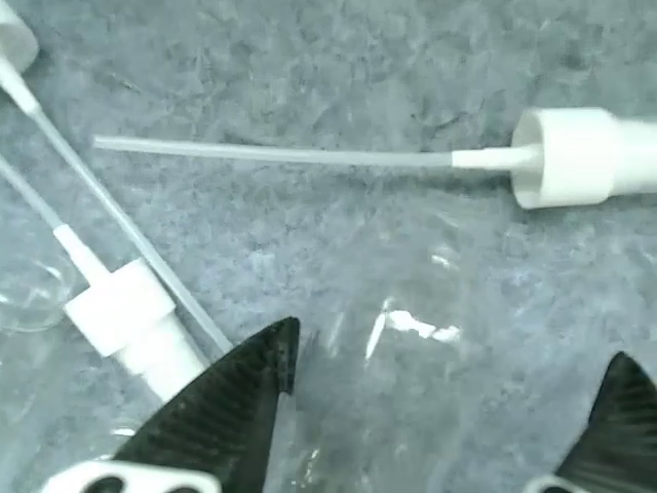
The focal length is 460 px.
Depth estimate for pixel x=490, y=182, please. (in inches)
4.7 in.
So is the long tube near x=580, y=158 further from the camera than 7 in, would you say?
No.
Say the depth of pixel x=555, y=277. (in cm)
12.1 cm.
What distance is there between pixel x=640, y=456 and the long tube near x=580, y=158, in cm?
5.7 cm.
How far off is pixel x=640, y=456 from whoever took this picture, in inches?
3.1 in.
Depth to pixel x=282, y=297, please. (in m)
0.129 m.
